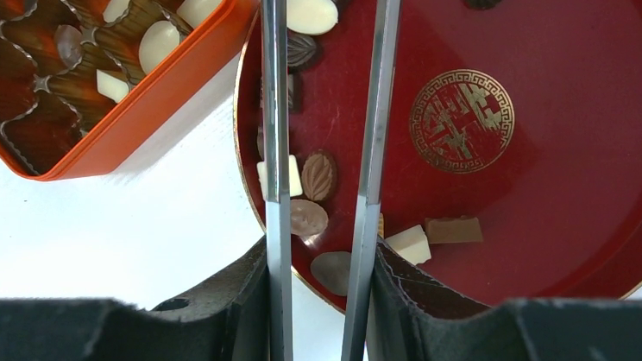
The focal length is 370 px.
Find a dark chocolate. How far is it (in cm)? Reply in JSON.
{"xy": [303, 47], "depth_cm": 24.2}
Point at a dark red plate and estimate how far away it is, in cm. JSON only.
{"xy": [541, 129], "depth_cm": 25.0}
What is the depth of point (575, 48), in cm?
24.2
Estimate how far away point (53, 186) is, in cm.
28.8
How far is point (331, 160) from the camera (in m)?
0.26
